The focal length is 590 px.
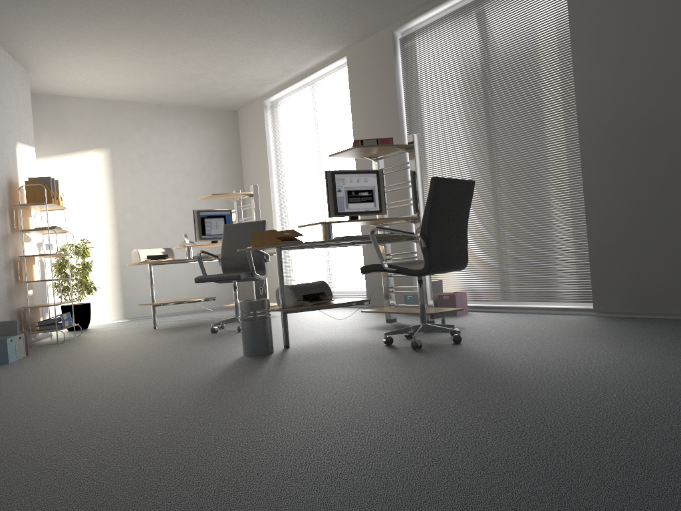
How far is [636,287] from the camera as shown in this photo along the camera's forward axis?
168 inches

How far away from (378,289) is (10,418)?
441cm

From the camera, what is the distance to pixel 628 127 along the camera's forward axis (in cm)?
425

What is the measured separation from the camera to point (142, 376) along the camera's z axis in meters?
3.50

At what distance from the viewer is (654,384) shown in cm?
235

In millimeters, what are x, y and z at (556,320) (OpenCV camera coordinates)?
(1632, 489, 4447)

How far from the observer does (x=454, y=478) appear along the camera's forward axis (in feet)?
5.14

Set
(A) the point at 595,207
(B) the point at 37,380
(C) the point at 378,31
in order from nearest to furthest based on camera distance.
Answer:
(B) the point at 37,380 → (A) the point at 595,207 → (C) the point at 378,31

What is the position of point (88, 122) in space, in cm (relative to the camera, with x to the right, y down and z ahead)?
(-332, -175, 779)

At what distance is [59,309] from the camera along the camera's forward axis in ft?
24.5

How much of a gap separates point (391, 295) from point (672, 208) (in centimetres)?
226

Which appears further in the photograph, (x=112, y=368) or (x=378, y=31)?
(x=378, y=31)

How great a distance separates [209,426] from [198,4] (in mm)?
4286

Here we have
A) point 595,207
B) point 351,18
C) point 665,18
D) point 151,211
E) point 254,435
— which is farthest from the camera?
point 151,211

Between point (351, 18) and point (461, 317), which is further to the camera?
point (351, 18)

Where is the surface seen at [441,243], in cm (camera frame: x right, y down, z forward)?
(64, -8, 370)

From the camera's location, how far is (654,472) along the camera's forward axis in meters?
1.50

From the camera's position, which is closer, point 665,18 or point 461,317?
point 665,18

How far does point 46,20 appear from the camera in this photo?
5386mm

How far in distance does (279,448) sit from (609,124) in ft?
11.9

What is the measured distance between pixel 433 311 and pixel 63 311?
4.71 meters

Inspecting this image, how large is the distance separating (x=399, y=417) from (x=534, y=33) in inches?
154

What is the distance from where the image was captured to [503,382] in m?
2.59
